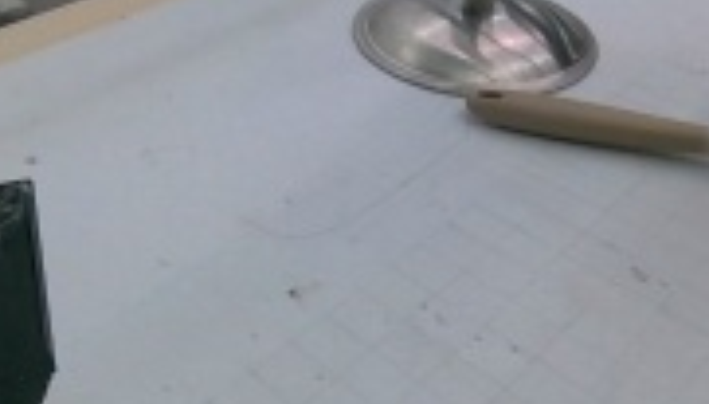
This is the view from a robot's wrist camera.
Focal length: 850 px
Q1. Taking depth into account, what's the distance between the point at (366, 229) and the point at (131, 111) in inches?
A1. 5.9 in

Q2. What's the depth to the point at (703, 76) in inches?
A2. 19.7 in

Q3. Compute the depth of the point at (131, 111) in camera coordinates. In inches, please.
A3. 17.5 in

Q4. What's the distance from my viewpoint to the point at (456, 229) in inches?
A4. 15.1 in

